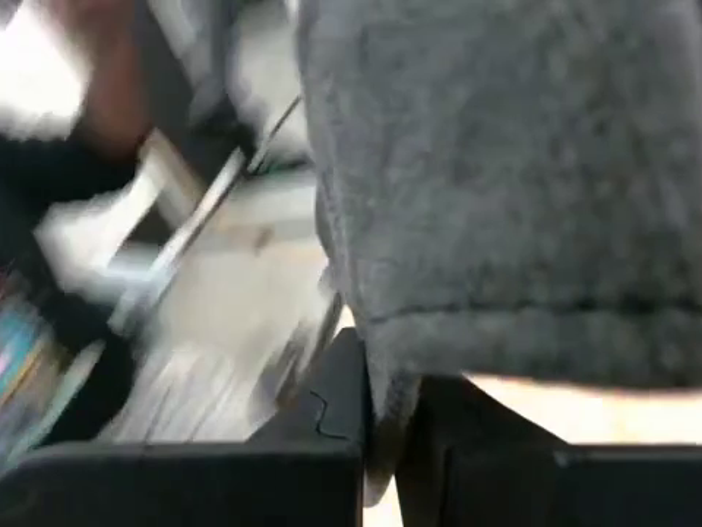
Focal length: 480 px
the spot at pixel (x=12, y=384) distance from lens = 56.4cm.
the spot at pixel (x=110, y=494) compared to the spot at pixel (x=189, y=281), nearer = The spot at pixel (x=110, y=494).
farther item, the spot at pixel (x=179, y=312) vs the spot at pixel (x=278, y=372) = The spot at pixel (x=179, y=312).
